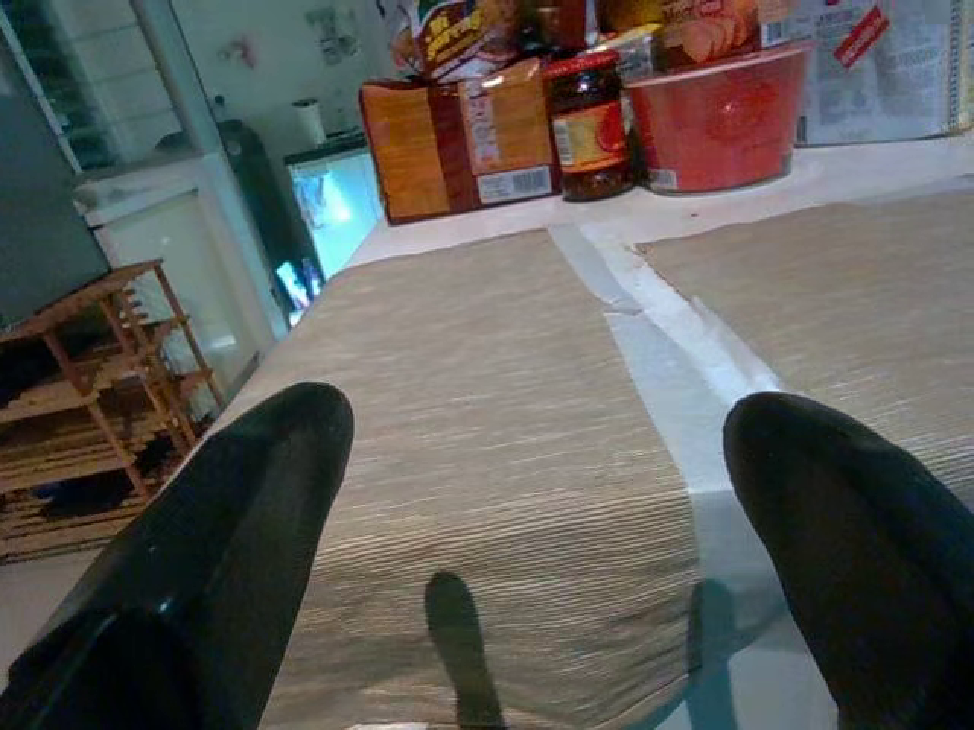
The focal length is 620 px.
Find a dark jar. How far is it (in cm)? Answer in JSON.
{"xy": [583, 84], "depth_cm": 47.0}
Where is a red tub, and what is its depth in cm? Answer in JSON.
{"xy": [719, 122], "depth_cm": 41.8}
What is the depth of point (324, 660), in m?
0.177
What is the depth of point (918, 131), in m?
0.448
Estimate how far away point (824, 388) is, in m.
0.190
